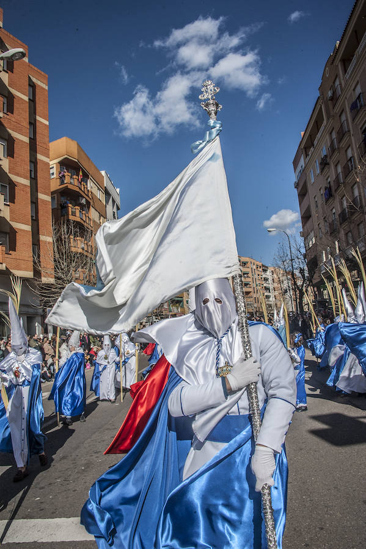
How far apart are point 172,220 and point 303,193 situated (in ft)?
154

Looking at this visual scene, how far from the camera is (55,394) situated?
8391 mm

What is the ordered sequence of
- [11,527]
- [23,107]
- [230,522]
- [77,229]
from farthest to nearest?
[77,229] > [23,107] > [11,527] > [230,522]

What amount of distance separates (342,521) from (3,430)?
4.69 m

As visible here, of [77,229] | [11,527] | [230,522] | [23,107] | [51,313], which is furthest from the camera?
[77,229]

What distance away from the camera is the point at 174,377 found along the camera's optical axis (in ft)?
9.29

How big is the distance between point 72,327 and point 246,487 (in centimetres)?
139

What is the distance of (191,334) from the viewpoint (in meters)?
2.75

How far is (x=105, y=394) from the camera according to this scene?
11125 millimetres

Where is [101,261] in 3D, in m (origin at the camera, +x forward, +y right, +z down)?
(2.64, -0.54, -0.09)

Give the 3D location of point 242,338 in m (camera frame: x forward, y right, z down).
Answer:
(2.28, 0.34, 0.36)

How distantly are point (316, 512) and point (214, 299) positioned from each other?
2.58 meters

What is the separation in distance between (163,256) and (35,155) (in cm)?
2854

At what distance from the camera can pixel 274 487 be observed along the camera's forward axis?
2297 mm

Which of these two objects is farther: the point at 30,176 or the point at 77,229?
the point at 77,229

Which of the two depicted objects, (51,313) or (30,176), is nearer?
(51,313)

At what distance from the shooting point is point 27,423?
581 cm

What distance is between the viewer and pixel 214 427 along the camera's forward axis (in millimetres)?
2266

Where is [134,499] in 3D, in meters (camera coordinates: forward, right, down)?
(2.89, -0.35, 1.63)

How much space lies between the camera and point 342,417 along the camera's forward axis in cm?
721

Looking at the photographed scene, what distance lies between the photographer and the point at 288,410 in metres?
2.22

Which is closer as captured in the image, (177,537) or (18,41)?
(177,537)

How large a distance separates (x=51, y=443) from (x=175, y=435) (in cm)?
538
